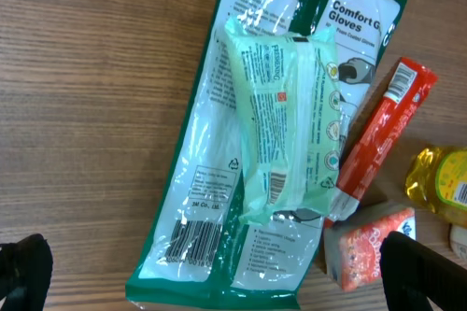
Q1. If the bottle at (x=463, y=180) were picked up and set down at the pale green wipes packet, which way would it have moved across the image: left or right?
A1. left

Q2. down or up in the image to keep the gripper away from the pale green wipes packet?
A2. down

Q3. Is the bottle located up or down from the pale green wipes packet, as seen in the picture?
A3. down

